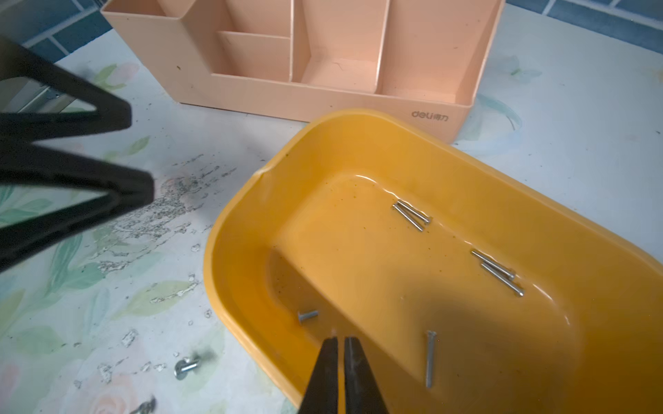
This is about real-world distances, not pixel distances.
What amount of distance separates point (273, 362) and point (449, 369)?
0.125 m

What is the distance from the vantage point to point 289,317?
0.593 feet

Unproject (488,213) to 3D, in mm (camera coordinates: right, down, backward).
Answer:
(112, -1, -170)

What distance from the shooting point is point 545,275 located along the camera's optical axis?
171mm

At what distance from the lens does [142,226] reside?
0.224 m

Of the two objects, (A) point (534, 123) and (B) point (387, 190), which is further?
(A) point (534, 123)

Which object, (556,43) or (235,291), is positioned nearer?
(235,291)

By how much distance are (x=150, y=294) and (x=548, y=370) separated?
308mm

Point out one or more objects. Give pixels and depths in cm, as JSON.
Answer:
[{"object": "shallow yellow-orange plastic storage tub", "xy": [323, 154], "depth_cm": 19.9}]

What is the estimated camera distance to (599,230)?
0.131 meters

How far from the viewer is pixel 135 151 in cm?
26.1

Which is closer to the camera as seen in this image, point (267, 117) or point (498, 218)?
point (498, 218)

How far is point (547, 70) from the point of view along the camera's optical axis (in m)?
0.276

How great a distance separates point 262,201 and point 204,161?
0.127 meters

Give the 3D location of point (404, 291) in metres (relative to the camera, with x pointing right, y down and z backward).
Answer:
(0.056, 0.057, -0.185)

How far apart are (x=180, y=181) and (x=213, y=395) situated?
0.612 feet

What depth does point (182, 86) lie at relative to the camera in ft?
0.841

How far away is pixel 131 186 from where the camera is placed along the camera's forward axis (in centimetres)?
9.0
